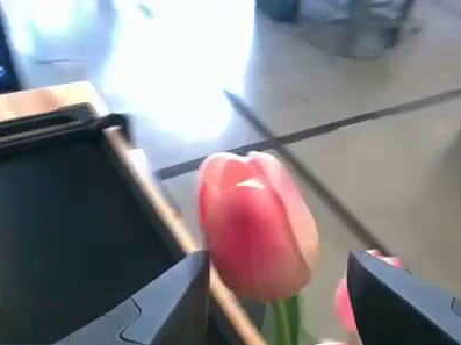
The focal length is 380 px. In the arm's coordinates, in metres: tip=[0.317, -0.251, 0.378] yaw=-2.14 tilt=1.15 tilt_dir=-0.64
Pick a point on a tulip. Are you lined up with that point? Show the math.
Tulip: at (258, 225)
Going straight down, the gripper lands at: (288, 270)
Error right in the image ≈ -0.012 m
Error up in the image ≈ 0.003 m
Image right, in the arm's axes = (cos(yaw), sin(yaw)) = (cos(-2.14), sin(-2.14)) = (-0.539, -0.842)
Image up, in the arm's axes = (-sin(yaw), cos(yaw)) = (0.842, -0.539)
Move = error right × image right + error up × image up = -0.012 × (-0.539, -0.842) + 0.003 × (0.842, -0.539) = (0.009, 0.008) m
Target = tip + move = (0.317, -0.251) + (0.009, 0.008) = (0.326, -0.243) m
Distance to move = √(0.009² + 0.008²) = 0.012 m
Lined up (within 0.02 m)? 0.012 < 0.02, so yes
